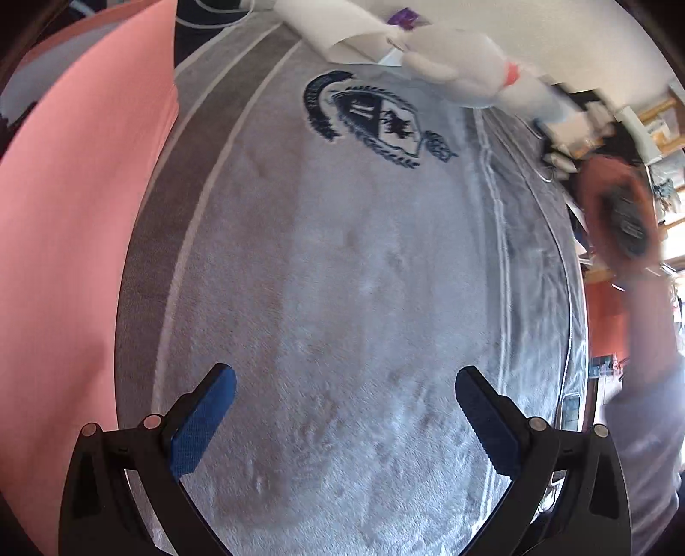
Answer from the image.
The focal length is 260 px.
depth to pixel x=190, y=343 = 14.3 centimeters
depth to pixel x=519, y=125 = 40.8 centimeters
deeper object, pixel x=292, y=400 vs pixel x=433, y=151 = Pixel x=433, y=151
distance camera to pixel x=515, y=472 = 5.0 centimeters
